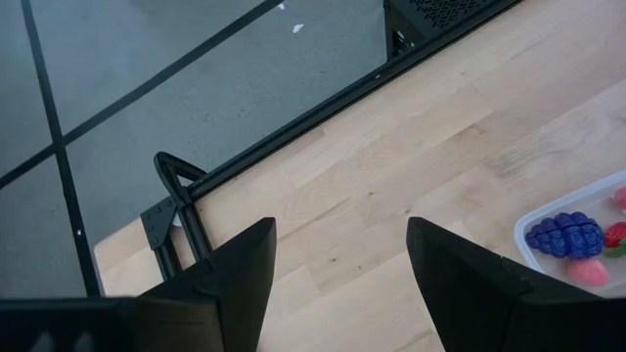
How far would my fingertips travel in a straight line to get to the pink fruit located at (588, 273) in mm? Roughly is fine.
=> 346 mm
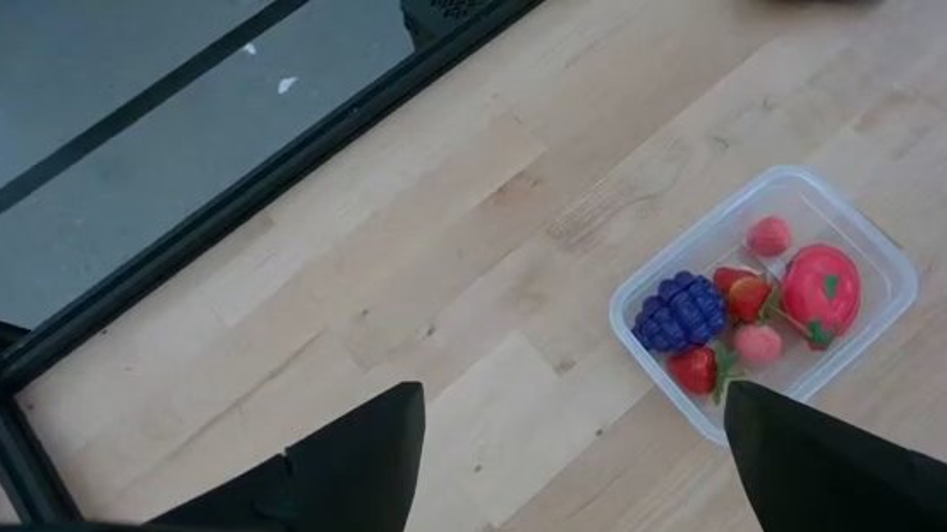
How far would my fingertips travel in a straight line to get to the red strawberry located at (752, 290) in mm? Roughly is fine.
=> 279 mm
